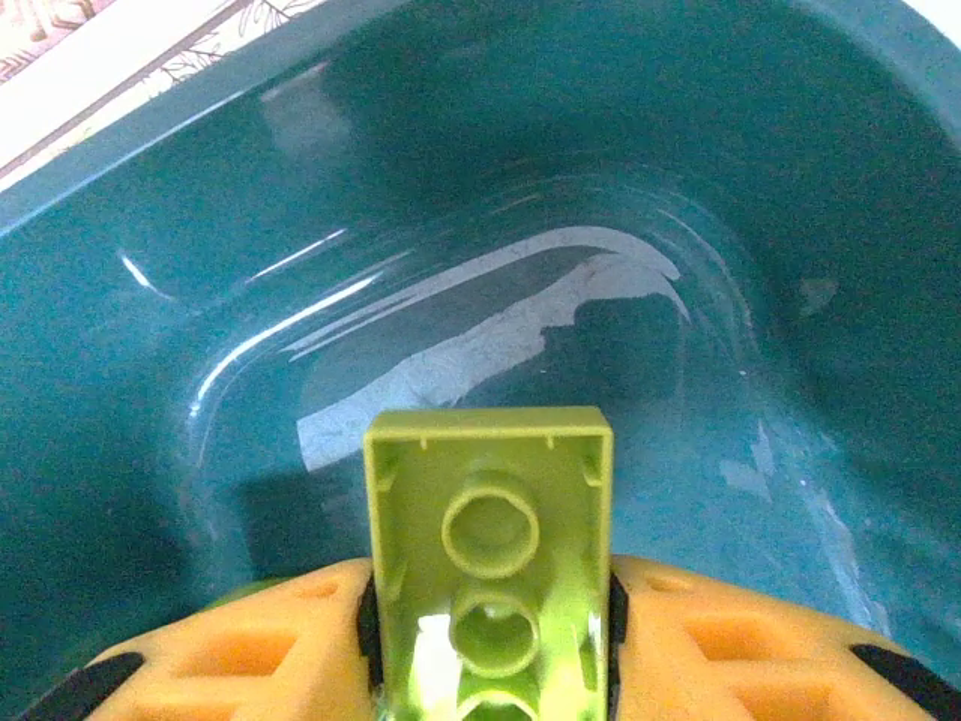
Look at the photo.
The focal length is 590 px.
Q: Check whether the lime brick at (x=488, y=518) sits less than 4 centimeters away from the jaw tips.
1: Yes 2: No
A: 1
